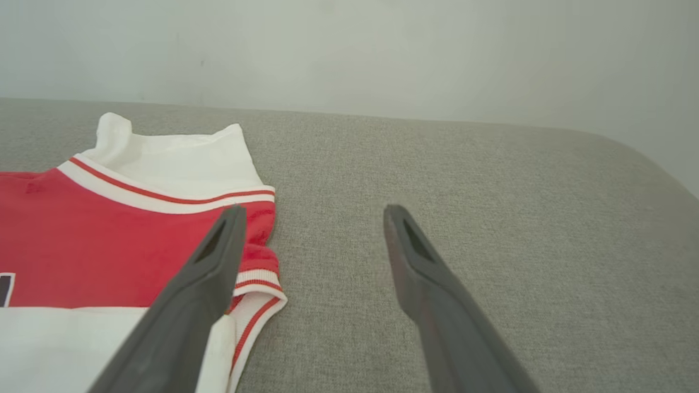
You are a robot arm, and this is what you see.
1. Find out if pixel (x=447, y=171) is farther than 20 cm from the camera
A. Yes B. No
A
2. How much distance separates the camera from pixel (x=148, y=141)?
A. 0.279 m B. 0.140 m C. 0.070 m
A
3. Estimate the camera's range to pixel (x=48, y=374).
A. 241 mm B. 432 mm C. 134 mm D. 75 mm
C
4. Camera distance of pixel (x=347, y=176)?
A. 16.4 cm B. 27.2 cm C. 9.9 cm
B
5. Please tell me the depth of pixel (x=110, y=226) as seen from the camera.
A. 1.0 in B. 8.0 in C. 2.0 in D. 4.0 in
B
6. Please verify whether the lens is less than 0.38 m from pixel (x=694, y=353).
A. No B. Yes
B
